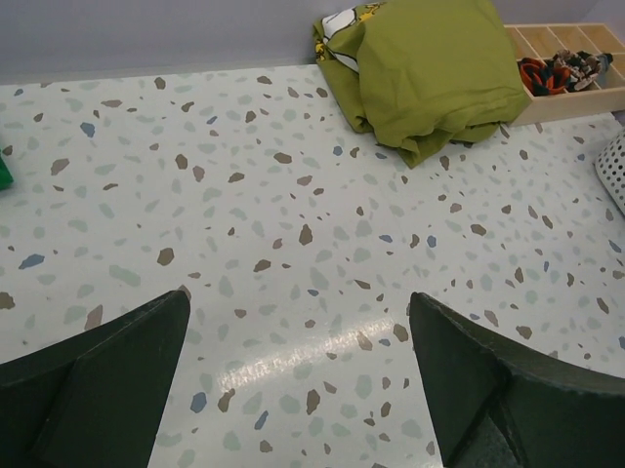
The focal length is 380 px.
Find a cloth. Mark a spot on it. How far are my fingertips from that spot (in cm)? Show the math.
Where the fingertips would meet: at (297, 300), depth ~ 14.8 cm
Cloth: at (422, 73), depth ~ 42.7 cm
Forward = object depth - fingertip depth = 42.7 - 14.8 = 27.9 cm
Right of the fingertips ~ 12.5 cm
Down from the fingertips ~ -20.9 cm
Distance = sqrt(forward**2 + right**2 + down**2) = sqrt(27.9**2 + 12.5**2 + (-20.9)**2) = 37.0 cm
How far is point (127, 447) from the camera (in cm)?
10.0
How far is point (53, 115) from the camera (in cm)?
39.9
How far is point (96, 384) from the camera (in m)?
0.085
